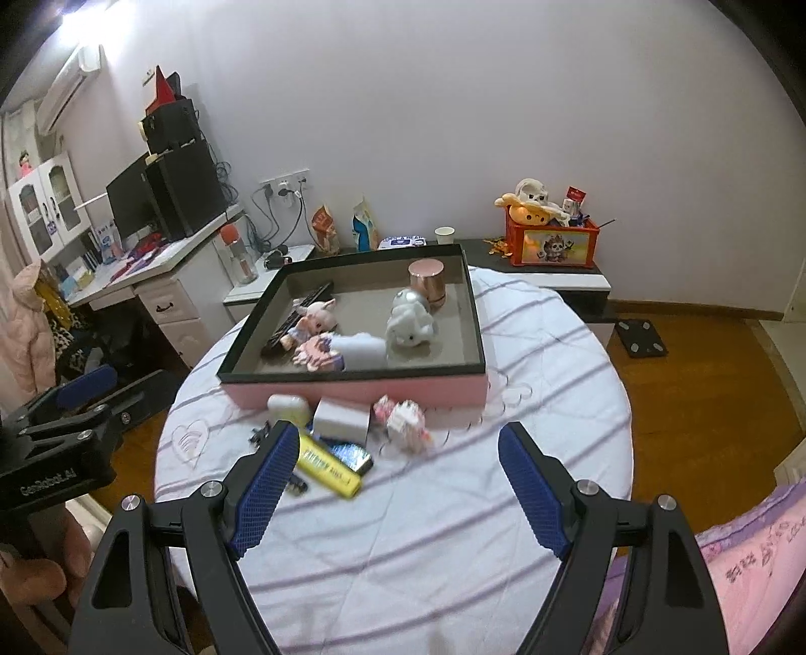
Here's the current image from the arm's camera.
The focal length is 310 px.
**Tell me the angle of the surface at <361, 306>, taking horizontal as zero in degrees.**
roughly 1°

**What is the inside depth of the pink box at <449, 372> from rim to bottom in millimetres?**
roughly 50 millimetres

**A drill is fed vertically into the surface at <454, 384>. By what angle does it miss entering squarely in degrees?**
roughly 87°

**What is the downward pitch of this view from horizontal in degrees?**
roughly 41°

